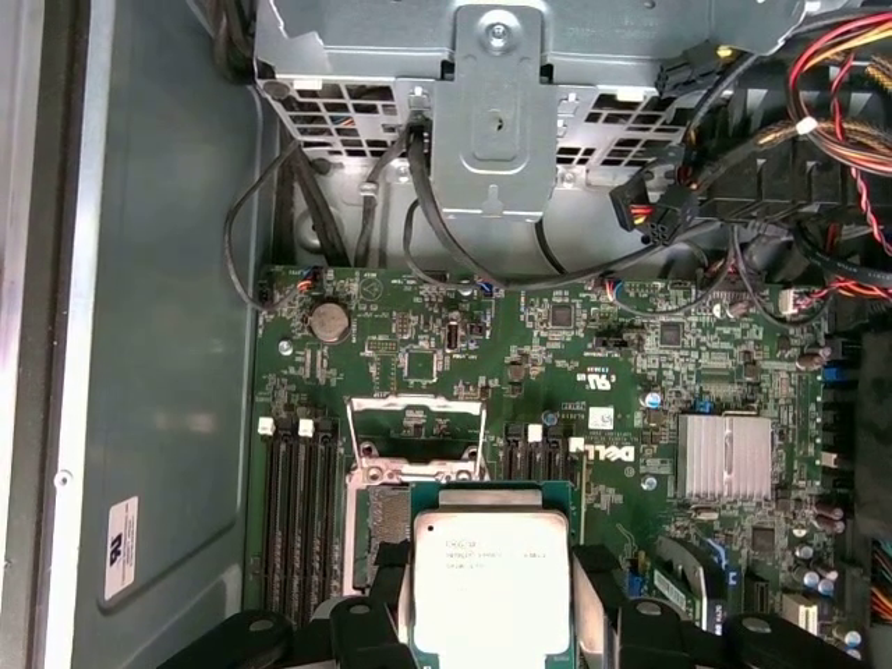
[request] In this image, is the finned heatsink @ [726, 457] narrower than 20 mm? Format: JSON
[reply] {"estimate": false}
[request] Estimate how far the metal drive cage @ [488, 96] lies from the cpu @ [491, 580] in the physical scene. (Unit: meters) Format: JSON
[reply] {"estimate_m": 0.174}
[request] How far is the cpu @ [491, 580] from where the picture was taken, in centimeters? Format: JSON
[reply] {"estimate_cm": 14.0}
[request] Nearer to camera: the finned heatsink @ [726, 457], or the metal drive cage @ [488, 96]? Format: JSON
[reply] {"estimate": "metal drive cage"}
